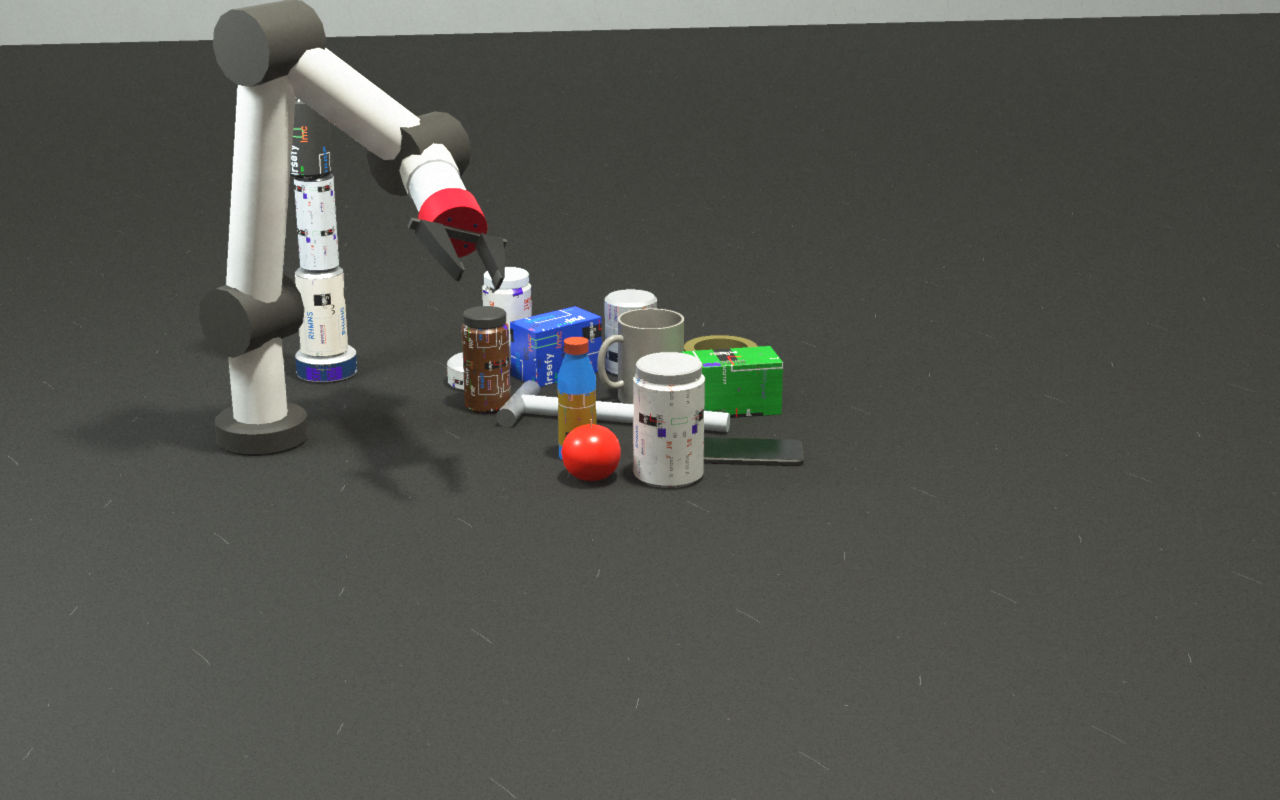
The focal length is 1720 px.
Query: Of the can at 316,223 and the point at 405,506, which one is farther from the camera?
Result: The can at 316,223
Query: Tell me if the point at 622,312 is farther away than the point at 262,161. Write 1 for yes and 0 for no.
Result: 1
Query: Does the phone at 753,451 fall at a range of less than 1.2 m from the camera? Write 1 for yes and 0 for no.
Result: 0
